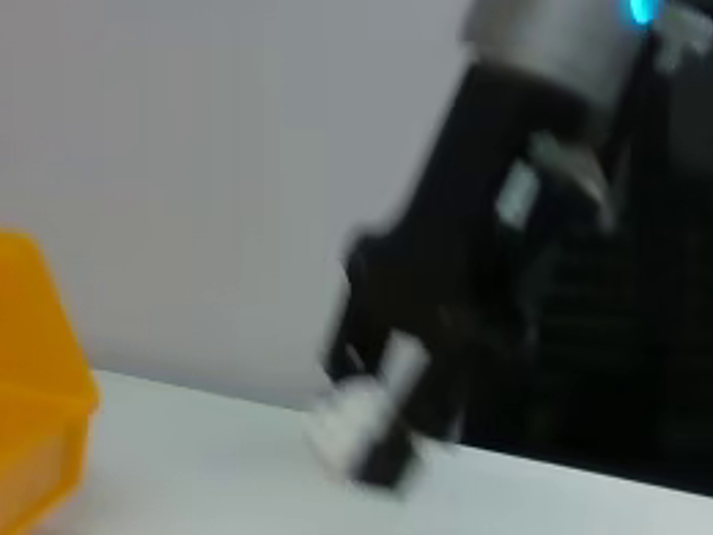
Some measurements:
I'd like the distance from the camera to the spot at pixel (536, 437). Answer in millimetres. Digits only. 1931
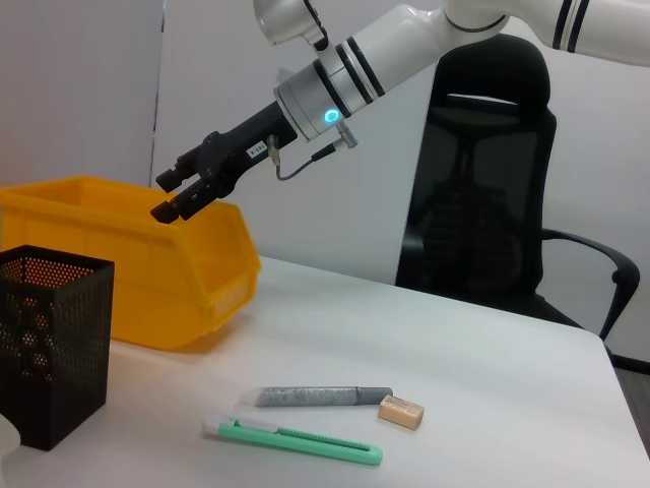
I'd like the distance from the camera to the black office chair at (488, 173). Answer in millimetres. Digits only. 1854
